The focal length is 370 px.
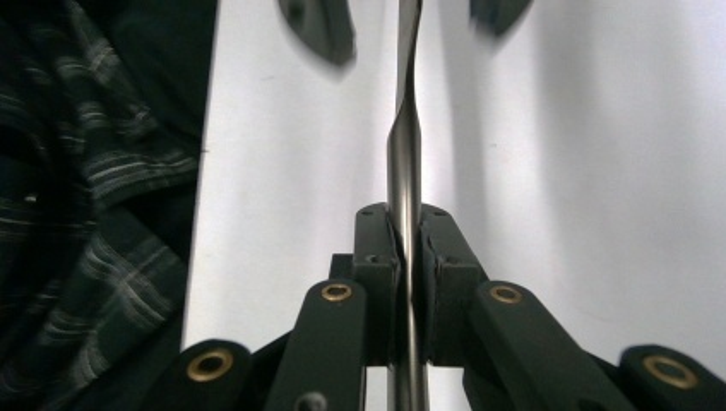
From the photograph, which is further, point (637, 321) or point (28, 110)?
point (28, 110)

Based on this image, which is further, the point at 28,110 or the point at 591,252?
the point at 28,110

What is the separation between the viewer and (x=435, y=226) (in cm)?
9.1

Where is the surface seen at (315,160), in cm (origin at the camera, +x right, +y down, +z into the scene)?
(-2.1, -2.0, 16.4)

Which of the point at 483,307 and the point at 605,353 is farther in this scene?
the point at 605,353

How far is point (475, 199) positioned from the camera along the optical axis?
0.15 m

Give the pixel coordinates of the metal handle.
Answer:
(403, 154)

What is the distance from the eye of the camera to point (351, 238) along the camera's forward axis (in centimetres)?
15.3

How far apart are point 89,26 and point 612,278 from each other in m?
0.37

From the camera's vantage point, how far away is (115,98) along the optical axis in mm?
275

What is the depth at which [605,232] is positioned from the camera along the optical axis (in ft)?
0.44

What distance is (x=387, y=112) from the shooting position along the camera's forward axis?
16.2 cm

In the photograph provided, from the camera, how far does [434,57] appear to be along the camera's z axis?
16.3cm

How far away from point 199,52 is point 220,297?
0.20 meters

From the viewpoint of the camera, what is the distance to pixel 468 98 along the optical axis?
6.15 inches

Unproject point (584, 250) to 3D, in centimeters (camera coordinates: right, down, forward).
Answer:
(8.1, 1.7, 13.5)

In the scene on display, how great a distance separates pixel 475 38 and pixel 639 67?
2.54 inches

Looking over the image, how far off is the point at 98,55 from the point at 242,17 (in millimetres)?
163
